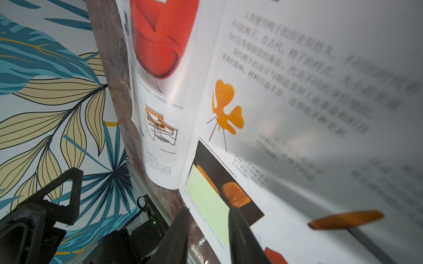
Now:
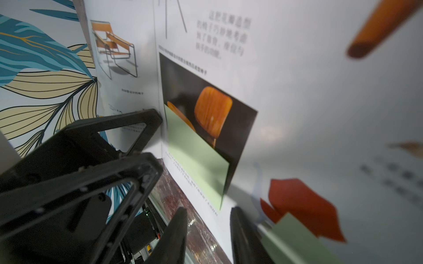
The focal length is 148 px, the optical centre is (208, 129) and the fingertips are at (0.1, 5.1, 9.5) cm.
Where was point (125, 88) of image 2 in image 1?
[163, 149]
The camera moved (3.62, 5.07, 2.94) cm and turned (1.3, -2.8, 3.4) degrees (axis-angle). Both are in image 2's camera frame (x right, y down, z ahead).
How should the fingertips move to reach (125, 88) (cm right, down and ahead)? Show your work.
Match in image 1: (163, 149)
Lens distortion: small, but non-square pixels can throw off triangulation
Depth ≈ 13.4 cm
Right of the camera ≈ -7.5 cm
Down from the camera ≈ -3.5 cm
From the fingertips = (right, down, depth) - fingertips = (-7.5, -3.5, 13.4) - (0.1, 5.1, 9.5) = (-7.6, -8.6, 3.9) cm
Would the fingertips close on that exact spot? no
